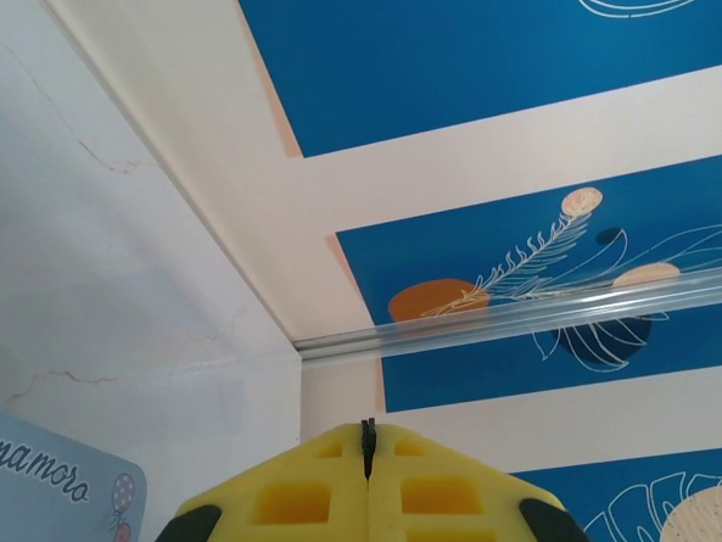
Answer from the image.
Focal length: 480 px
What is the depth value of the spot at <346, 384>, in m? 0.806 m or so.
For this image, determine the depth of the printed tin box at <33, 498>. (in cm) 18.0 cm, roughly.
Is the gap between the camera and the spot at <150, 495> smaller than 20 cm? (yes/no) no
